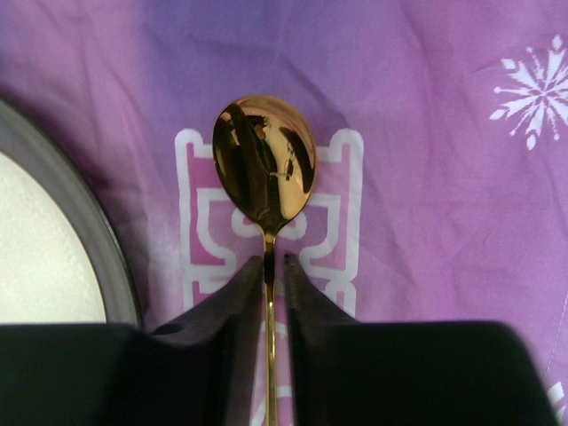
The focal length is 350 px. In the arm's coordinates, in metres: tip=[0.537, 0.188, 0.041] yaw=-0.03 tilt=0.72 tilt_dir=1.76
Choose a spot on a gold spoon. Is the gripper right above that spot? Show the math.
Gold spoon: pixel (263, 139)
Spot straight below the gripper: (273, 260)
Offset right in the image: about 0.003 m
Offset up in the image: about 0.049 m
Image right, in the arm's axes = (cos(yaw), sin(yaw)) = (cos(-0.03), sin(-0.03)) = (1.000, -0.030)
Image up, in the arm's axes = (-sin(yaw), cos(yaw)) = (0.030, 1.000)
Move = offset right * image right + offset up * image up = 0.003 * (1.000, -0.030) + 0.049 * (0.030, 1.000) = (0.004, 0.049) m
Goal = tip + move = (0.537, 0.188) + (0.004, 0.049) = (0.541, 0.237) m
Distance to move = sqrt(0.004^2 + 0.049^2) = 0.049 m
Lined up (within 0.02 m)? 0.049 >= 0.02, so no
